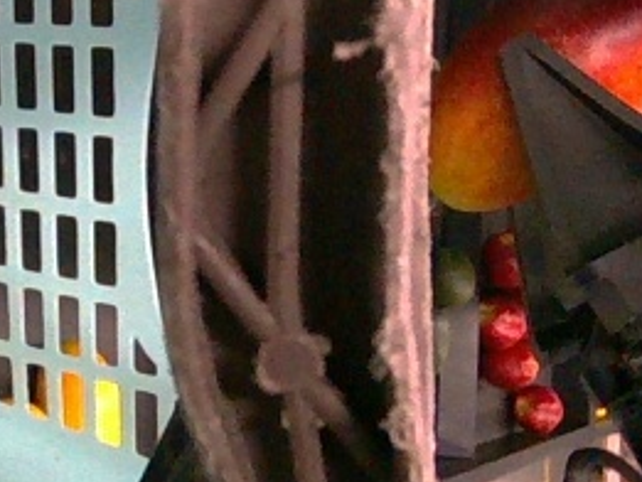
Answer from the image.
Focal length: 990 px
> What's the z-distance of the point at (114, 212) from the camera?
28.9 centimetres, roughly.
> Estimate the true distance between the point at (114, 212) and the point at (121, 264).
1.6 centimetres or so.
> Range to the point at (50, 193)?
Estimated at 29.9 centimetres.
